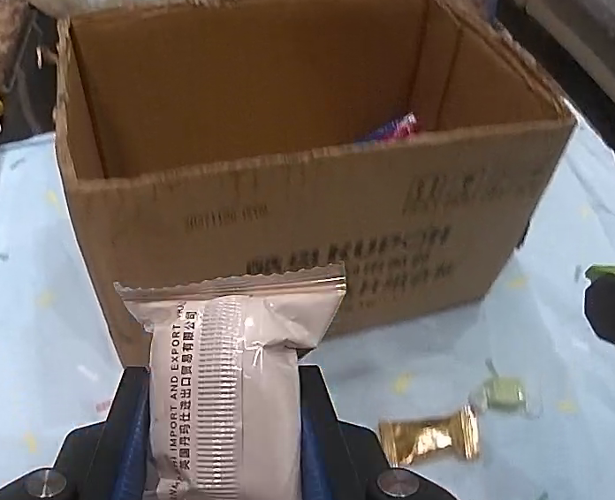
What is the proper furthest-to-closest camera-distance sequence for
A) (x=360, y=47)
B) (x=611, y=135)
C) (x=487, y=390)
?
(x=611, y=135) > (x=360, y=47) > (x=487, y=390)

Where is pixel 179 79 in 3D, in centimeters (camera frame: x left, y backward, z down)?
(7.6, -31.3, -10.4)

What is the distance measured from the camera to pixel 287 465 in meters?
0.095

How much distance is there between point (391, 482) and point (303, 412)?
0.027m

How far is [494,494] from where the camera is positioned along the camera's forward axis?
26.9 centimetres

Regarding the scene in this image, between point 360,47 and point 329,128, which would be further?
point 329,128

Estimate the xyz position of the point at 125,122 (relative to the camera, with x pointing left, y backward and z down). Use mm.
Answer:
(113, -322, -81)

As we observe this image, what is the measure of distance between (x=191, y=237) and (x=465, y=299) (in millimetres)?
198

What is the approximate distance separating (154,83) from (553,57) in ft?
4.476

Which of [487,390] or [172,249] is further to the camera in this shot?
[487,390]

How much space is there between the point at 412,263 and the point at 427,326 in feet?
0.240

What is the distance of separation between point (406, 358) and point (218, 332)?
0.236 m

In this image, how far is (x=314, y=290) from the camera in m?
0.115

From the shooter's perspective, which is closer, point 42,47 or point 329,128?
point 329,128

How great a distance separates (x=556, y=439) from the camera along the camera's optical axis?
0.292 m

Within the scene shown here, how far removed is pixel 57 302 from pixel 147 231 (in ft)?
0.518

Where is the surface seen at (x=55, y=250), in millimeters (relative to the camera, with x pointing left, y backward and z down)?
(172, -345, 1)

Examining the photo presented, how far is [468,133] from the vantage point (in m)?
0.216

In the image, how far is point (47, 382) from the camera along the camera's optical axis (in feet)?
0.930

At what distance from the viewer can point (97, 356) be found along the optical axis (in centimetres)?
29.9

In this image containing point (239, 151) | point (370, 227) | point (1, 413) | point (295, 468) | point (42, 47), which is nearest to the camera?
point (295, 468)

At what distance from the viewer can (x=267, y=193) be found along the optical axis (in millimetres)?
205

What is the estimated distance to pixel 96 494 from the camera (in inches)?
2.90
